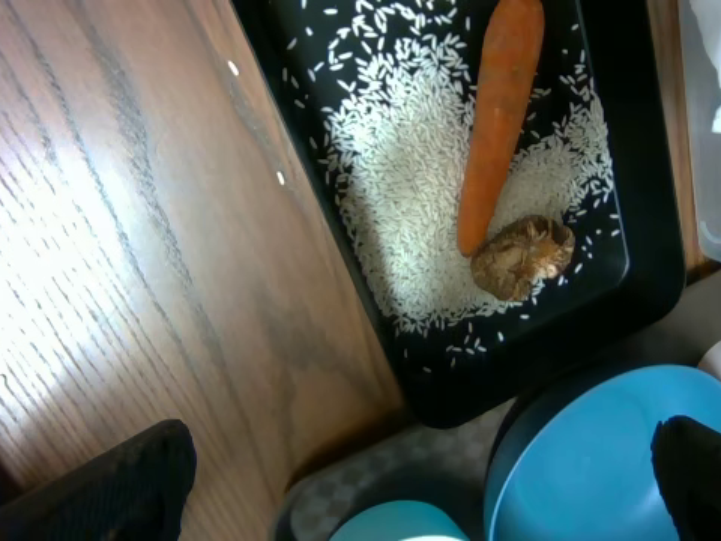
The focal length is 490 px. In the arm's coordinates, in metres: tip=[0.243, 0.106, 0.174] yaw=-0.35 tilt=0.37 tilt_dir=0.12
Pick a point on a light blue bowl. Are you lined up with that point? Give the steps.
Light blue bowl: pixel (570, 483)
Where the gripper would land: (312, 240)
Error right in the picture: about 0.181 m
Error up in the picture: about -0.200 m
Picture right, in the arm's axes = (cos(yaw), sin(yaw)) = (cos(-0.35), sin(-0.35)) = (0.939, -0.343)
Picture up, in the arm's axes = (-sin(yaw), cos(yaw)) = (0.343, 0.939)
Move = error right * picture right + error up * picture up = 0.181 * (0.939, -0.343) + (-0.200) * (0.343, 0.939) = (0.101, -0.250) m
Goal = tip + move = (0.243, 0.106) + (0.101, -0.250) = (0.344, -0.144) m
Length of the move = sqrt(0.101^2 + (-0.250)^2) = 0.270 m
Lined up (within 0.02 m)? 0.270 >= 0.02, so no
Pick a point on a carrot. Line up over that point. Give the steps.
Carrot: pixel (517, 23)
Where the gripper would land: (312, 240)
Error right in the picture: about 0.099 m
Error up in the picture: about 0.108 m
Picture right, in the arm's axes = (cos(yaw), sin(yaw)) = (cos(-0.35), sin(-0.35)) = (0.939, -0.343)
Picture up, in the arm's axes = (-sin(yaw), cos(yaw)) = (0.343, 0.939)
Move = error right * picture right + error up * picture up = 0.099 * (0.939, -0.343) + 0.108 * (0.343, 0.939) = (0.130, 0.067) m
Goal = tip + move = (0.243, 0.106) + (0.130, 0.067) = (0.373, 0.173) m
Length of the move = sqrt(0.130^2 + 0.067^2) = 0.146 m
Lined up before moving (within 0.02 m)? 0.146 >= 0.02, so no
